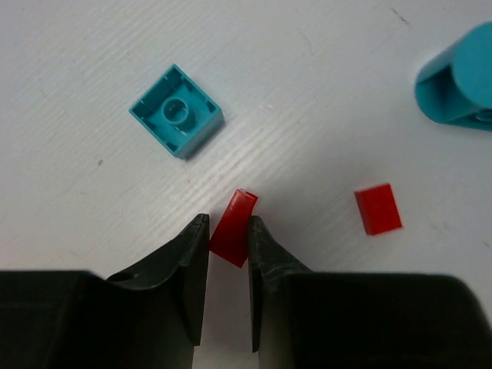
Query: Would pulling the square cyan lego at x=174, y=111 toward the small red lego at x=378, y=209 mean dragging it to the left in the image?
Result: no
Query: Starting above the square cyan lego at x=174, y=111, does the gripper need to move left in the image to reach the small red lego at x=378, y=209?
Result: no
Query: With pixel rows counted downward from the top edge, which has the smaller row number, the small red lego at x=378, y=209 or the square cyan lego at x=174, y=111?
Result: the square cyan lego
